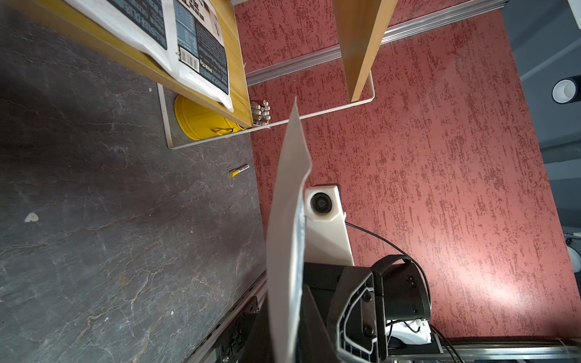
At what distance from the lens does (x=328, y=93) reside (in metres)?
0.803

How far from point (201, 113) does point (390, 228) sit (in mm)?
684

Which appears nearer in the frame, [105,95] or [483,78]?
[105,95]

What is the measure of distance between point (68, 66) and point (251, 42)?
0.576 m

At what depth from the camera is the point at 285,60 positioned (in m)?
0.816

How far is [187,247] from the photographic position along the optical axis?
377 millimetres

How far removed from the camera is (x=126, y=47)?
13.1 cm

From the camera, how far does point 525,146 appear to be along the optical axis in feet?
2.130

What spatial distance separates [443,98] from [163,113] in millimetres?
854

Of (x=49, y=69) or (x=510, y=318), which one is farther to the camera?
(x=510, y=318)

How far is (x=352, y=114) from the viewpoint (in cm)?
77.7

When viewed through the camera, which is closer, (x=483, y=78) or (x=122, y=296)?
(x=122, y=296)

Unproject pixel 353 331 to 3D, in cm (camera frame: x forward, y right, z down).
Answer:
(15.4, 4.9, 10.8)

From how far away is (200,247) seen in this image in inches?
16.13

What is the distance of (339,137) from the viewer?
782 mm

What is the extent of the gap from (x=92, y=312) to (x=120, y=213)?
0.345 ft

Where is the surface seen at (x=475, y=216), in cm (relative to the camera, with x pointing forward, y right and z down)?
(67.0, 61.6, 11.3)
